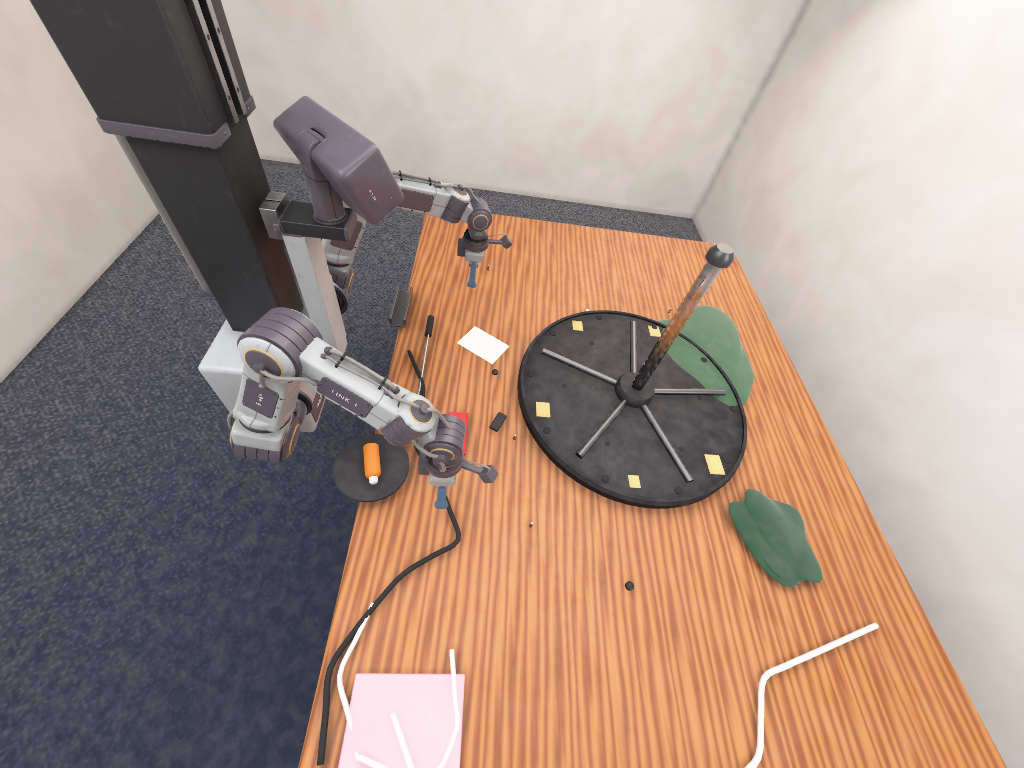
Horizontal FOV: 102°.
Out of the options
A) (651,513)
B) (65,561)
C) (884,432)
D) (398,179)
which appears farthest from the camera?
(884,432)

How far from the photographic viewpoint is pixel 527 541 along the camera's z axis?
99.6 centimetres

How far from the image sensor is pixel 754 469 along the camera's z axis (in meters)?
1.21

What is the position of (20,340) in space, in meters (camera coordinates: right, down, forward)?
(-2.227, -0.197, 1.879)

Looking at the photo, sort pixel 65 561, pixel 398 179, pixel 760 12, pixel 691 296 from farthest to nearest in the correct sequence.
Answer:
pixel 760 12 → pixel 65 561 → pixel 691 296 → pixel 398 179

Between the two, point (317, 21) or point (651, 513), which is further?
point (317, 21)

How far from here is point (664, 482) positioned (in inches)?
43.84

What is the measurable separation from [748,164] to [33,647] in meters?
4.22

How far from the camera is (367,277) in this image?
2.55m

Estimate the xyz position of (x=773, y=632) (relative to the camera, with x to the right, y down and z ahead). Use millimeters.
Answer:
(600, 571, 952)

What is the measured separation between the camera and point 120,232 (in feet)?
7.73

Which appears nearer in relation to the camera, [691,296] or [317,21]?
[691,296]

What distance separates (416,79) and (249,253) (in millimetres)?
2794

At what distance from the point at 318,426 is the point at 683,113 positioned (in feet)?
10.28

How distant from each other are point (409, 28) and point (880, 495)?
11.633 feet

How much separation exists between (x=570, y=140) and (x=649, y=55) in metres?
0.68

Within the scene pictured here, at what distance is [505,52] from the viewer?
8.666 feet

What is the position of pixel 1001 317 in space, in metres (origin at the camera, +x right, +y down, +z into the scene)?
(1.686, -0.229, 1.428)

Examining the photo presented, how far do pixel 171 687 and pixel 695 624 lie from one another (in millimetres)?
1581

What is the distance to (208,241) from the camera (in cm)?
63.2

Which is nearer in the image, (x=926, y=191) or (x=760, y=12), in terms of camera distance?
(x=926, y=191)

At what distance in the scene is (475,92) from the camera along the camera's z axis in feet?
9.24

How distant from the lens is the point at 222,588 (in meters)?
1.48
